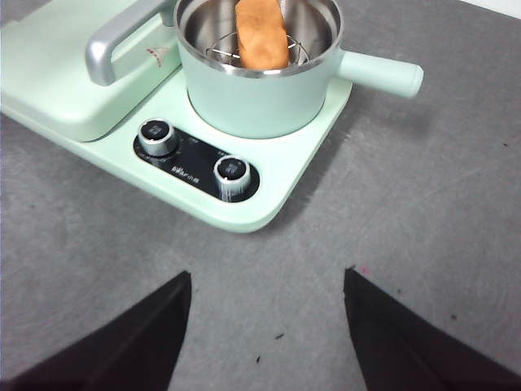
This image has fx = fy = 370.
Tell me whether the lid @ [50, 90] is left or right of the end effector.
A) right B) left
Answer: B)
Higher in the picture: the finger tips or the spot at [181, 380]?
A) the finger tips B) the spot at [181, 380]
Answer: A)
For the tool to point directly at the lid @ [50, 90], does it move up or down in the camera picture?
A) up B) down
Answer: A)
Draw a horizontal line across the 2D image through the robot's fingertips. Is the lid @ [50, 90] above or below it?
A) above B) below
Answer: A)
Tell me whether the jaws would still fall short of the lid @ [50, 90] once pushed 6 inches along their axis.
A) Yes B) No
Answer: A)
